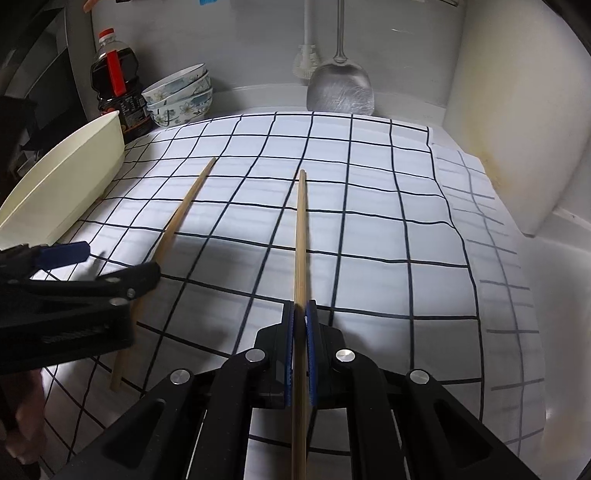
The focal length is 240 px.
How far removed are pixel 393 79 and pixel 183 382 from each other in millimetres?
451

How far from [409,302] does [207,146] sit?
272mm

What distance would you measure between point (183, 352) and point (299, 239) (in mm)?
102

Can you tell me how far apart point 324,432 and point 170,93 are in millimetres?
411

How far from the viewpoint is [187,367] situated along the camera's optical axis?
10.6 cm

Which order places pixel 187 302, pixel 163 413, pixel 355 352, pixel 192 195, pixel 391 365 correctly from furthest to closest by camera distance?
1. pixel 192 195
2. pixel 187 302
3. pixel 391 365
4. pixel 355 352
5. pixel 163 413

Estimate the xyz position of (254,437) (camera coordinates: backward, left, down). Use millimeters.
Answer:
(-82, 20, 92)

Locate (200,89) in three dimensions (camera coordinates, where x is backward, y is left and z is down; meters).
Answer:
(-0.293, 0.147, -0.237)

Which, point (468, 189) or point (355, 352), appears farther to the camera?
point (468, 189)

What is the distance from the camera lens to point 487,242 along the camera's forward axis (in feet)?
0.511

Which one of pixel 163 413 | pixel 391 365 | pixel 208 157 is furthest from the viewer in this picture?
pixel 208 157

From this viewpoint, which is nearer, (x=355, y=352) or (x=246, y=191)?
(x=355, y=352)

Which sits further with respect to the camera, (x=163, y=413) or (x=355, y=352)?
(x=355, y=352)

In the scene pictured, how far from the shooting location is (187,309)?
13.0 cm

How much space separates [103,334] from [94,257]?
144mm

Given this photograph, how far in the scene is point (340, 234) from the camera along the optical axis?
0.163 meters

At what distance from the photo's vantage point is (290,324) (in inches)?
3.78

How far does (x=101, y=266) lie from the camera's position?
15.5 centimetres

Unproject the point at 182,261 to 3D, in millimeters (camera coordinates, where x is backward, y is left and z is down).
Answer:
(-154, 80, 14)

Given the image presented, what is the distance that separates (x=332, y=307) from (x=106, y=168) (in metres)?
0.299

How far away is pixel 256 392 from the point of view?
61mm

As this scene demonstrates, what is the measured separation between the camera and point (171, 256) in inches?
6.20

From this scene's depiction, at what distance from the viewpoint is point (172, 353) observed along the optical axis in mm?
111
